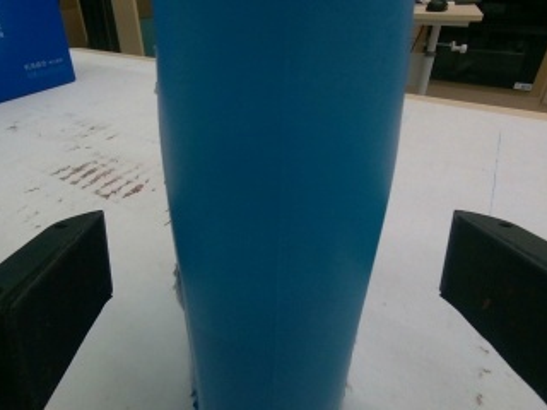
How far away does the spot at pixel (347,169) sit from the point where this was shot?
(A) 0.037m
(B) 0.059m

(B) 0.059m

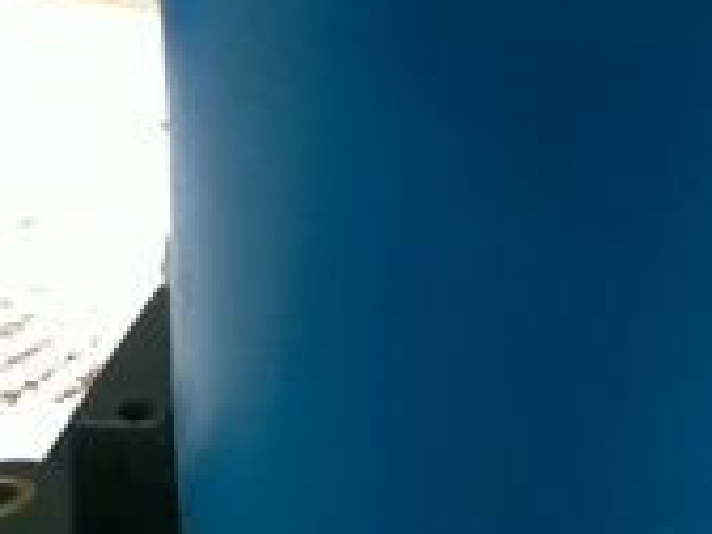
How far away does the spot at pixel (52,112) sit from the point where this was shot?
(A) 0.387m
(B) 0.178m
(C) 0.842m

(A) 0.387m

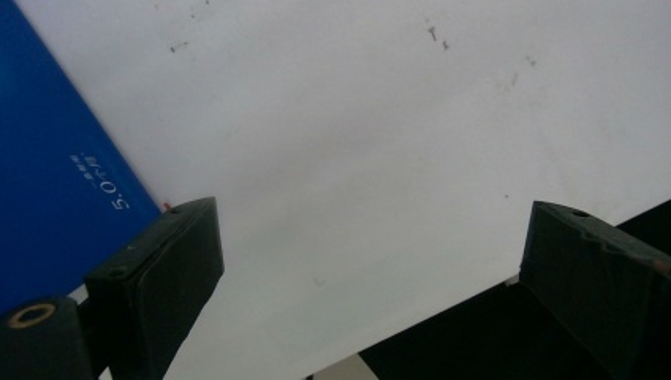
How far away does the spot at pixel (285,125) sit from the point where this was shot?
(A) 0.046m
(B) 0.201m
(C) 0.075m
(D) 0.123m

(B) 0.201m

